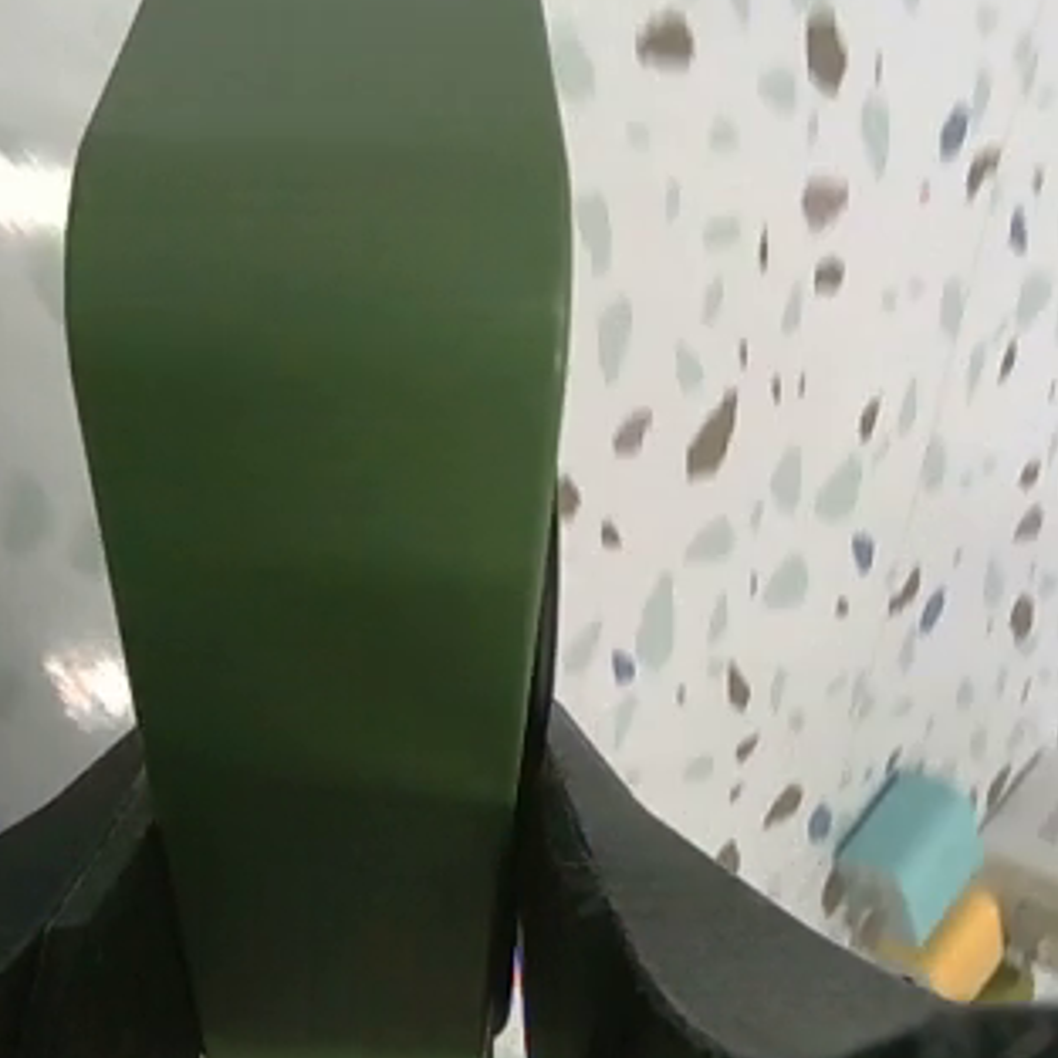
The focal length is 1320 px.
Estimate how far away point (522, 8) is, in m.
0.093
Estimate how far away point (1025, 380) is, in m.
0.449
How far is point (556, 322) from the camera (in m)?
0.078
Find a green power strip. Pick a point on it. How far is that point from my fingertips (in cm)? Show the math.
Where the fingertips would meet: pixel (364, 715), depth ≈ 14.8 cm
Green power strip: pixel (322, 231), depth ≈ 7.5 cm
Ahead = object depth - fingertip depth = 7.5 - 14.8 = -7.3 cm
Right of the fingertips ≈ 0.2 cm
Down from the fingertips ≈ -4.0 cm
Distance = √(ahead² + right² + down²) = √((-7.3)² + 0.2² + (-4.0)²) = 8.3 cm
